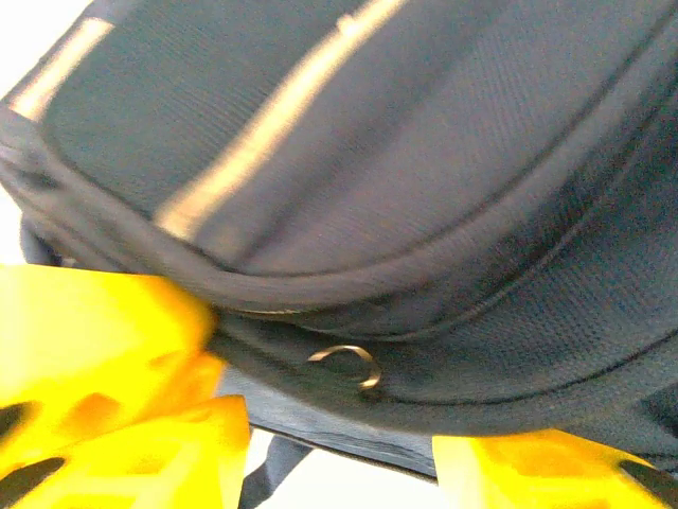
Estimate how far from the lens the point at x=19, y=283 is. Use m.
Answer: 0.074 meters
The point at x=87, y=460 is how far from the camera in m?
Answer: 0.064 meters
Between the point at x=191, y=346 and the point at x=225, y=403, how far is it in m?
Answer: 0.015 meters
